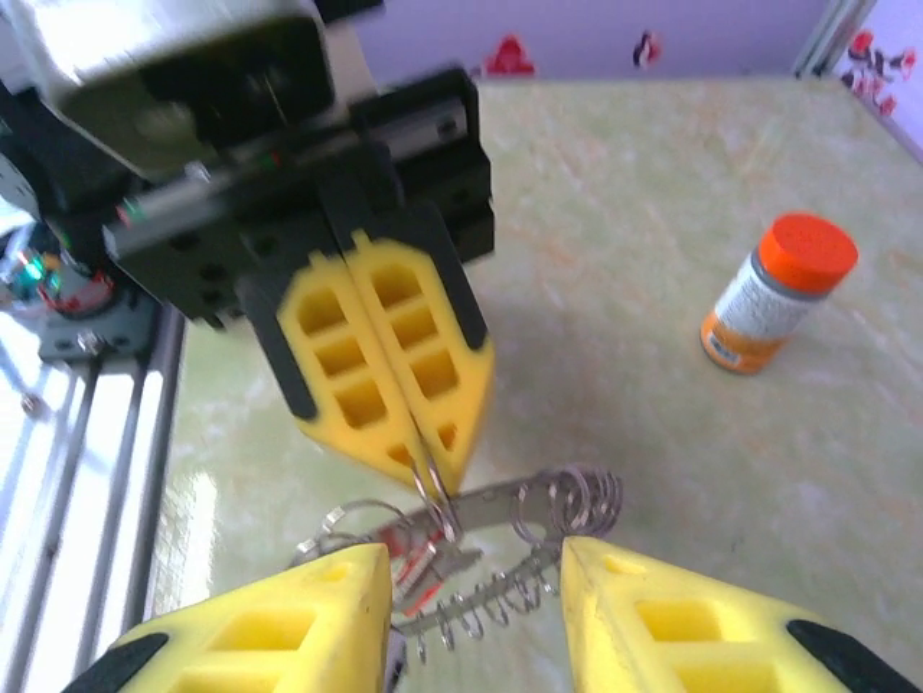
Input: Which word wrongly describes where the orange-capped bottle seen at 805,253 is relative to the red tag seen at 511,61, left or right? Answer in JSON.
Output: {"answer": "left"}
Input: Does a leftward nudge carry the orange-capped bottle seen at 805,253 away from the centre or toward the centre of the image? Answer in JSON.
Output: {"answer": "toward the centre"}
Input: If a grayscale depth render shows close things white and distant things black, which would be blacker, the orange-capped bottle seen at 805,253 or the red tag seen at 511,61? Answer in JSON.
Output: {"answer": "the red tag"}
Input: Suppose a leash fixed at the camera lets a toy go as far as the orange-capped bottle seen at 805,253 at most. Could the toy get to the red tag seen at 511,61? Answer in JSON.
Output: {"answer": "no"}
